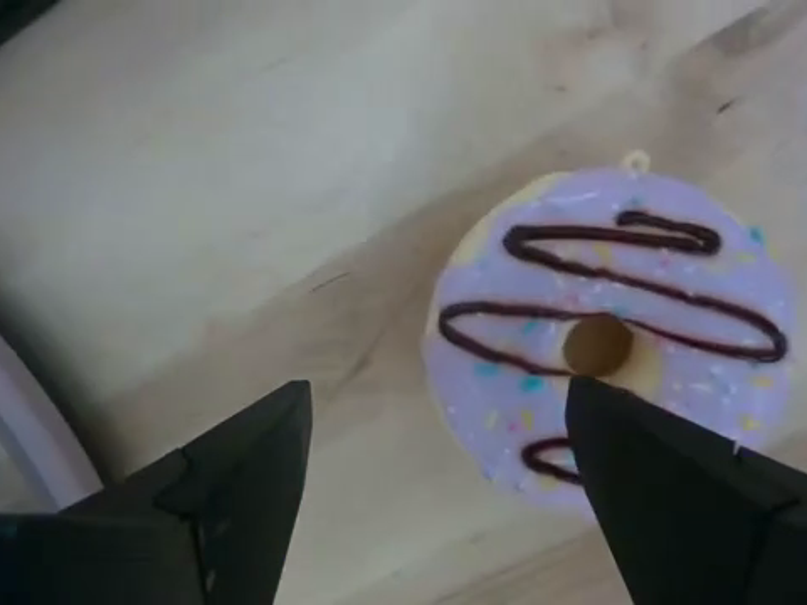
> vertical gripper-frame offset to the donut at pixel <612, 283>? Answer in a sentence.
The TCP, moving up or down in the tool frame to center on the donut at pixel <612, 283>, needs to go 0.8 inches up.
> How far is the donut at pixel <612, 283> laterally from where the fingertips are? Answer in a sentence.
Measured left/right from the fingertips, the donut at pixel <612, 283> sits 1.4 inches to the right.
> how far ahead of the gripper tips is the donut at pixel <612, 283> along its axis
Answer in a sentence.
The forward offset of the donut at pixel <612, 283> from the gripper's fingertips along the approach axis is 0.5 inches.
